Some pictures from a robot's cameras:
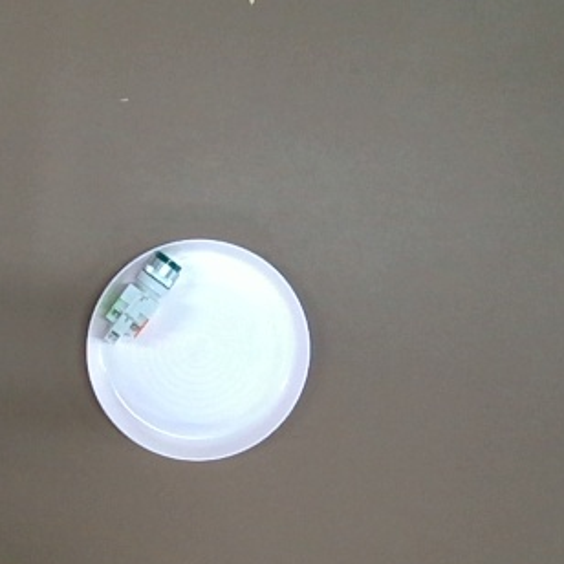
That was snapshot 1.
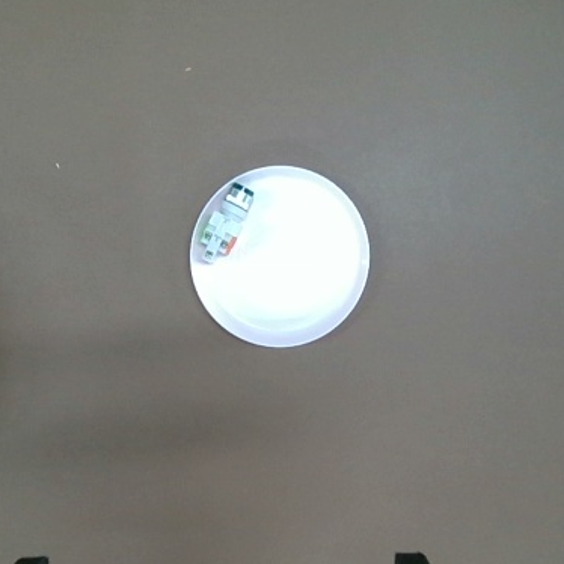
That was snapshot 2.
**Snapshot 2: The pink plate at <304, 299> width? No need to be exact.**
Best guess: 19 centimetres.

